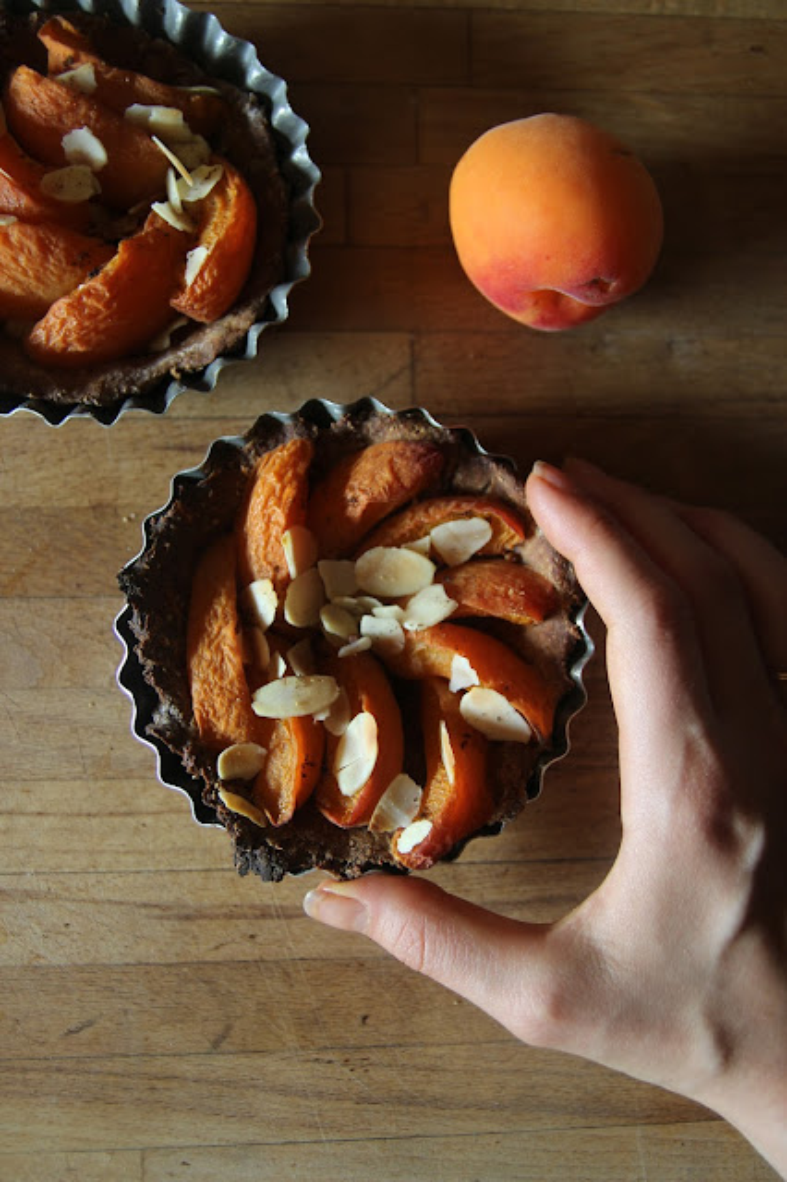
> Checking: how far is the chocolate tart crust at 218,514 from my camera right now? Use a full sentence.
The z-distance from the camera to the chocolate tart crust at 218,514 is 38 cm.
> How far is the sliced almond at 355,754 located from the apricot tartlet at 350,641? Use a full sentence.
distance from the sliced almond at 355,754 to the apricot tartlet at 350,641 is roughly 3 cm
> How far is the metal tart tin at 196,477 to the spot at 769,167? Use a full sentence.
Measured in 3D, the distance from the metal tart tin at 196,477 to the spot at 769,167 is 17 cm.
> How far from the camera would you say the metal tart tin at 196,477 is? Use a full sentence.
The range from the camera to the metal tart tin at 196,477 is 38 cm.
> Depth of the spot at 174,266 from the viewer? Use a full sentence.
From where the picture was taken, the spot at 174,266 is about 37 cm away.
